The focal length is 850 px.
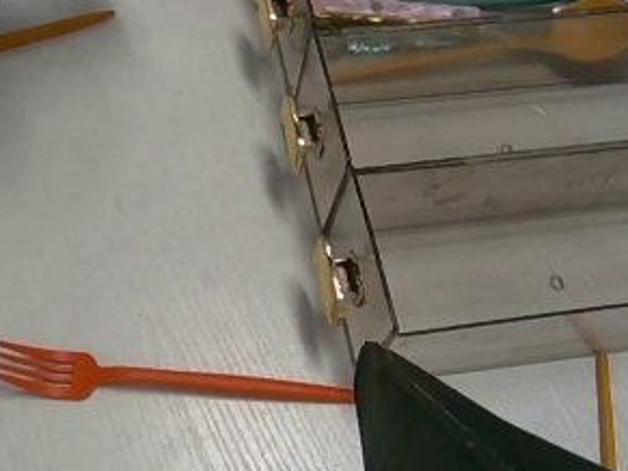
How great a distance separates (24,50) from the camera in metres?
0.461

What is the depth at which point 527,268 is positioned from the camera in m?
0.444

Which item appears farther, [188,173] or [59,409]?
[188,173]

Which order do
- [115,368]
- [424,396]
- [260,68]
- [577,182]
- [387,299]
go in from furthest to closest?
[260,68] → [577,182] → [115,368] → [387,299] → [424,396]

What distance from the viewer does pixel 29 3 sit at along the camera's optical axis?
47.8 centimetres

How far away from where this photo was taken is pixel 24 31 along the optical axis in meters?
0.466

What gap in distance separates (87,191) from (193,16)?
13.3 cm

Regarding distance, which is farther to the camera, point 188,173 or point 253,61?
point 253,61

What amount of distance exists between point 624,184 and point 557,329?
10.6 cm

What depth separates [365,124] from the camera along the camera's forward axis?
1.540 feet

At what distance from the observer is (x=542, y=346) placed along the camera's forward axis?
39.7 centimetres

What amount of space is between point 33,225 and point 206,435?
5.37 inches

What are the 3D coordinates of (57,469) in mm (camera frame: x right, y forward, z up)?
(-111, 351, -102)

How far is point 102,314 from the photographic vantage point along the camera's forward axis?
0.391 metres

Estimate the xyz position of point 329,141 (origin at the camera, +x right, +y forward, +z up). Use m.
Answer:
(0.006, 0.401, 0.043)

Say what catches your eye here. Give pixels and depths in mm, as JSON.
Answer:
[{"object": "red-orange fork", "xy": [167, 379], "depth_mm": 375}, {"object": "orange spoon", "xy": [555, 35], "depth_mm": 483}, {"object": "containers", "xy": [555, 230], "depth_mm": 457}]

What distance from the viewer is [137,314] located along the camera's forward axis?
39.4 cm

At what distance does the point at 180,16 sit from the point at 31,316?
204mm
